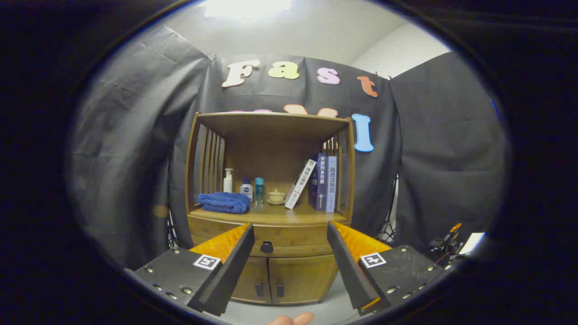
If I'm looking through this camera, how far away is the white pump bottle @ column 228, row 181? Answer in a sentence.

Measured from the camera, the white pump bottle @ column 228, row 181 is 669 millimetres away.

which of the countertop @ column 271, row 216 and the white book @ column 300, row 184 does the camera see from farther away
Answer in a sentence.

Of the countertop @ column 271, row 216 and the white book @ column 300, row 184, the one with the larger depth is the white book.

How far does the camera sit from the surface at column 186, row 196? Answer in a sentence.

The surface at column 186, row 196 has a depth from the camera of 373 millimetres.

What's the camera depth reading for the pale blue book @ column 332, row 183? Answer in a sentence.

The distance from the camera to the pale blue book @ column 332, row 183 is 563 millimetres.

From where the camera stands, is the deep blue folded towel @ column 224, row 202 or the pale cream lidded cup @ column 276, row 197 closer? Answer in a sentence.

When the deep blue folded towel @ column 224, row 202 and the pale cream lidded cup @ column 276, row 197 are compared by distance to the camera, the closer is the deep blue folded towel.

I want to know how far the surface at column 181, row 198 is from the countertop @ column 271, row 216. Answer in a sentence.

Measured in 3D, the distance from the surface at column 181, row 198 to the countertop @ column 271, row 216 is 637 millimetres.

